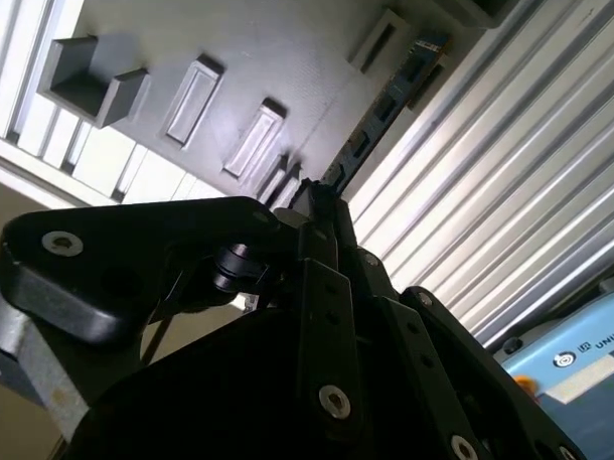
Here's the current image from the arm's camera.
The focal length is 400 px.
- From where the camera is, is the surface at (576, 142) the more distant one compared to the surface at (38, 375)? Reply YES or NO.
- YES
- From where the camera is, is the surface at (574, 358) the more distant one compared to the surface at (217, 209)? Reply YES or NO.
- YES
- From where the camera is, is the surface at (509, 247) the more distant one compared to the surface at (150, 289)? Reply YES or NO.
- YES
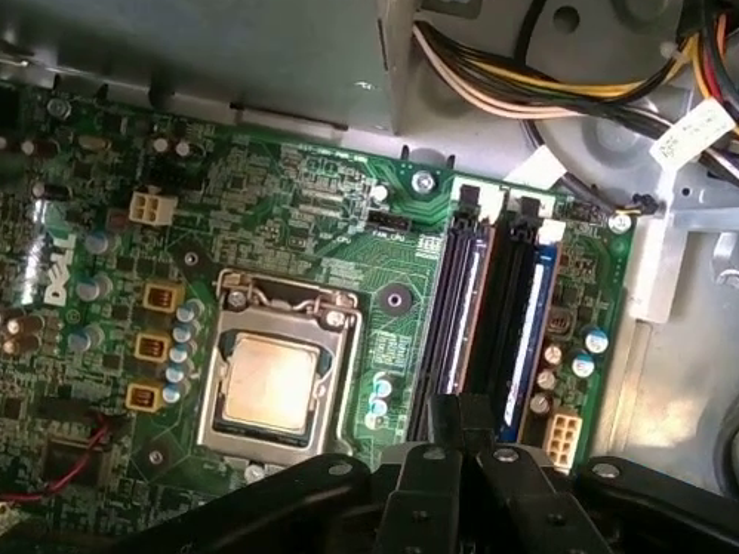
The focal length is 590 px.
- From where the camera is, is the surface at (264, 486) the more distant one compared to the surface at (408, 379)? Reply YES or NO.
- NO
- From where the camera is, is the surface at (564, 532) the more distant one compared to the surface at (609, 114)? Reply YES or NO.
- NO
